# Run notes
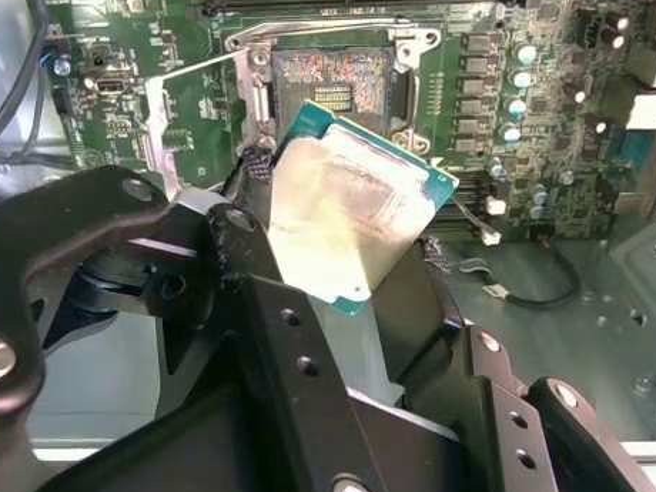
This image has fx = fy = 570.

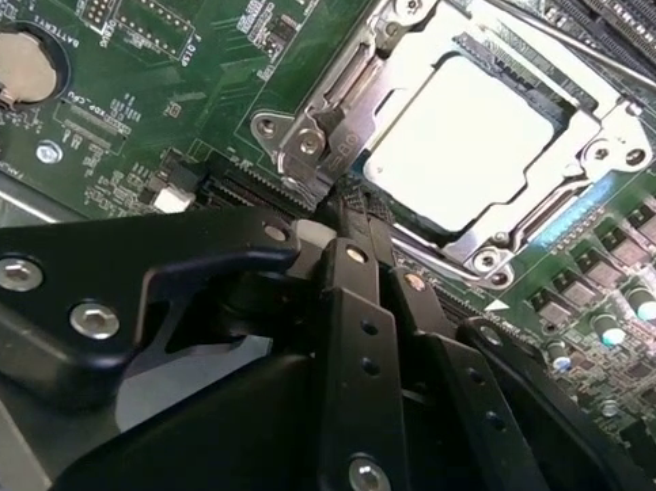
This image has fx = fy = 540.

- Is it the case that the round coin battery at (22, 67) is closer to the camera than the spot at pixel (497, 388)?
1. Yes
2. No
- 2
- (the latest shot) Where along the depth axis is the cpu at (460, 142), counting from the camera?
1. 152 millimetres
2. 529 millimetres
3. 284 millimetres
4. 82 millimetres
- 1
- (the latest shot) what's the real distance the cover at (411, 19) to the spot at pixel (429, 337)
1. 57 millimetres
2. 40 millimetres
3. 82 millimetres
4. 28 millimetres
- 3
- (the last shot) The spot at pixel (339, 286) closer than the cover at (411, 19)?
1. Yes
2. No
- 1
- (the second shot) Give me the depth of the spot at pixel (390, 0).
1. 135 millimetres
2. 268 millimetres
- 1
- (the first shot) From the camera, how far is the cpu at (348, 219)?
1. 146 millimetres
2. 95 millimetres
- 1
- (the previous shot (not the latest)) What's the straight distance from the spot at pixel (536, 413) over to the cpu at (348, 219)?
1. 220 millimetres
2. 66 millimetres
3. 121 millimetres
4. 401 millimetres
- 2
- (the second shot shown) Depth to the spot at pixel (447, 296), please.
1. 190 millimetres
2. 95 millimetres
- 1
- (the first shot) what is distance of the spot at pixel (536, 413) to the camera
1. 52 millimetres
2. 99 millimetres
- 2
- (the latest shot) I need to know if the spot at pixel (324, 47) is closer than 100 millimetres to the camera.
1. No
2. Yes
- 1
